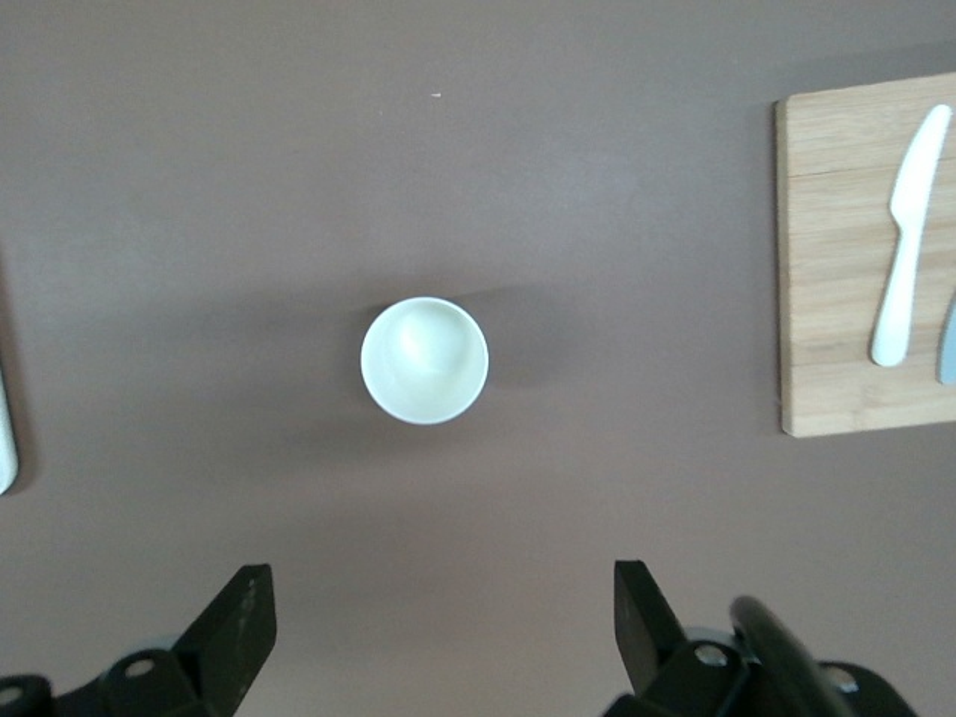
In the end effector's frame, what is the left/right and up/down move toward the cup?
0.02 m to the left; 0.05 m up

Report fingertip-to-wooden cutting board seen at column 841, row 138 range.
0.39 m

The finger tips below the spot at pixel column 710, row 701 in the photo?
no

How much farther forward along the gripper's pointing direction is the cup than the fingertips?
0.21 m

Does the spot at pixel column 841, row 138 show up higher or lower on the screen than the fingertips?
higher

